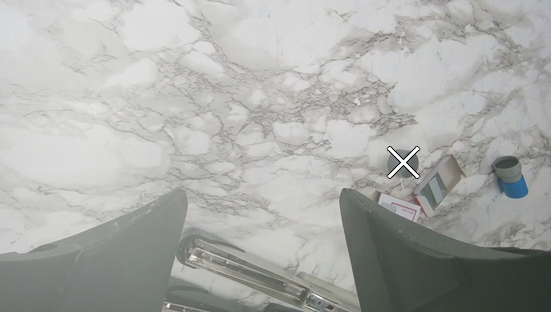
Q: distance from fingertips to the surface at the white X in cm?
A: It measures 22.6 cm.
